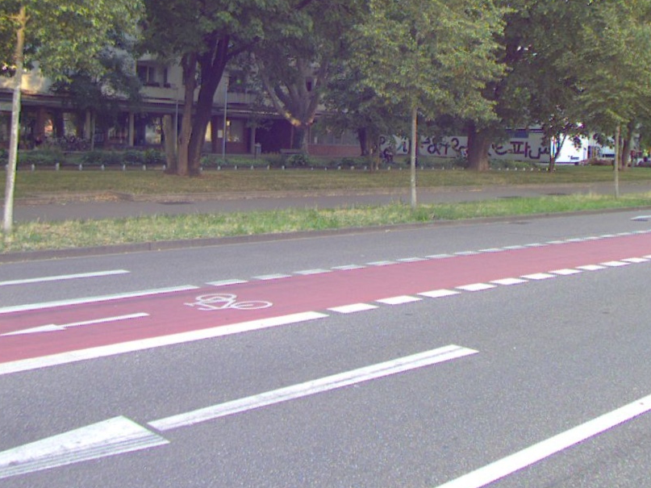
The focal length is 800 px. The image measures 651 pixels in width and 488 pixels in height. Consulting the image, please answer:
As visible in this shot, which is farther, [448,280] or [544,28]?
[544,28]

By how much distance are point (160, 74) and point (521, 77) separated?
130 ft

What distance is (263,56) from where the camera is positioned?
80.0ft

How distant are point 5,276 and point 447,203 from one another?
14390 mm

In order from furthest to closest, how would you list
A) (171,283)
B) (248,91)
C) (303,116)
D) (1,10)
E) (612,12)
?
(248,91) > (303,116) > (612,12) > (1,10) > (171,283)

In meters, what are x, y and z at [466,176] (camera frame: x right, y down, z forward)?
(5.08, -2.41, 29.81)

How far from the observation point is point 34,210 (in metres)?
15.3

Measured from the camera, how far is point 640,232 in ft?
53.8

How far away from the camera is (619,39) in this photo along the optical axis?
25877 millimetres

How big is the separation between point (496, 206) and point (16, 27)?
41.2ft

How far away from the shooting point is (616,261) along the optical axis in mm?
11723

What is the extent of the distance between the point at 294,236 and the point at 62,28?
5.44 m

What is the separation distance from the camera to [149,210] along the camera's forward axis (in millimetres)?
15740

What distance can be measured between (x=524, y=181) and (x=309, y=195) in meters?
12.0

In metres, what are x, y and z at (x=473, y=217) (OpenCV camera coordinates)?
(3.23, -0.60, 18.33)

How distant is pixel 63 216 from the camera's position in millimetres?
14453

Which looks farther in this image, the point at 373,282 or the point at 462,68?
the point at 462,68

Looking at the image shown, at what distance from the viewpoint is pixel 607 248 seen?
13.3 meters

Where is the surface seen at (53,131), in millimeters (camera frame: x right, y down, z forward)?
(-20685, -8208, 58758)

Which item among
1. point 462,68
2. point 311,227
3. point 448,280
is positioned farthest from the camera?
point 462,68

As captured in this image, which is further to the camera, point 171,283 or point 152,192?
point 152,192

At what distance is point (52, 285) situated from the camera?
869cm

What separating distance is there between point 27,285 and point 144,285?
1303 mm
